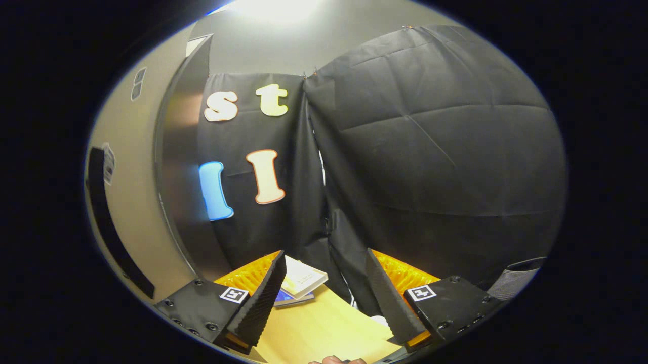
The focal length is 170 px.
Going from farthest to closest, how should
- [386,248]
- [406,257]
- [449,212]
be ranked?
[386,248]
[406,257]
[449,212]

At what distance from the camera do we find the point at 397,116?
471 millimetres

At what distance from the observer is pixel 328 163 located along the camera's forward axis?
2.798ft

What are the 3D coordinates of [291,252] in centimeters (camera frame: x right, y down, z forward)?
(-19.5, 44.5, 85.3)

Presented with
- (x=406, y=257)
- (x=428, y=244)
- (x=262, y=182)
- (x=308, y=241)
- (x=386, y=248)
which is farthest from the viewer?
(x=308, y=241)

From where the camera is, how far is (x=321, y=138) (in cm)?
84.7

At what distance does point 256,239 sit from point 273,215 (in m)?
0.167

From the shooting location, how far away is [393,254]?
625 mm

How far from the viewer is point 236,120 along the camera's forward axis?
2.185ft

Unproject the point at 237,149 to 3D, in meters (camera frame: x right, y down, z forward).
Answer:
(-0.417, -0.196, 0.666)

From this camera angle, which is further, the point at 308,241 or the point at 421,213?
the point at 308,241

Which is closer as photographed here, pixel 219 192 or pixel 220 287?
pixel 220 287

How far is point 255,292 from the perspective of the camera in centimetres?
7.1

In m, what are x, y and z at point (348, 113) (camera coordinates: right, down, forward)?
(0.106, -0.359, 0.634)

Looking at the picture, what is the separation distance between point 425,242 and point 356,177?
17.12 inches

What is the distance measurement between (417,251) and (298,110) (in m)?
1.064

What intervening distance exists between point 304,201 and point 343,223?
10.51 inches

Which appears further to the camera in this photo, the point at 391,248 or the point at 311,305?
the point at 391,248

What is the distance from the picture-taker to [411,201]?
0.503m

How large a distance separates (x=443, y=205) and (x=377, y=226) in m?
0.323

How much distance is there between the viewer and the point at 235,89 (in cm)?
65.3

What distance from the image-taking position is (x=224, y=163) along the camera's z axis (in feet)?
2.030

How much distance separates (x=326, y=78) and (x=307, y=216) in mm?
928
